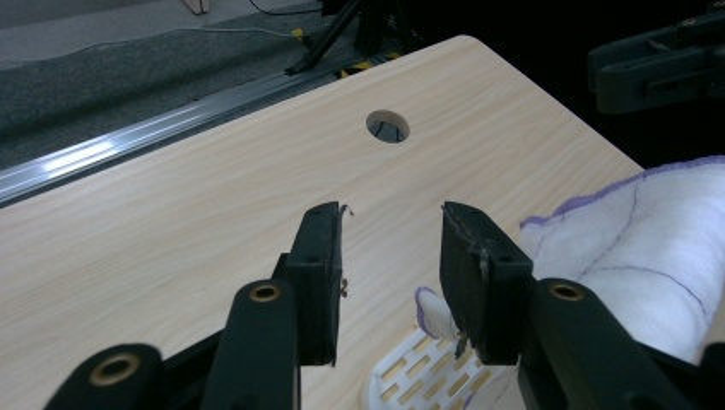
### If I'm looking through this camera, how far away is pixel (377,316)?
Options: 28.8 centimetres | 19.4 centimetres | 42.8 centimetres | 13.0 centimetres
28.8 centimetres

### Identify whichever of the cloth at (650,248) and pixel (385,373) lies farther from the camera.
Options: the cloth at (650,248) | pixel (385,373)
pixel (385,373)

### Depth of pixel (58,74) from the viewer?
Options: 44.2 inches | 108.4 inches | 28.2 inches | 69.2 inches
44.2 inches

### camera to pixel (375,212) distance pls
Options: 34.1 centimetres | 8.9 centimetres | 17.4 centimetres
34.1 centimetres

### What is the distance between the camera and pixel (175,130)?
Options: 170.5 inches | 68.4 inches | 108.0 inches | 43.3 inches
43.3 inches

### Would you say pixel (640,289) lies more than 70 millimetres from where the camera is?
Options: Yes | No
Yes

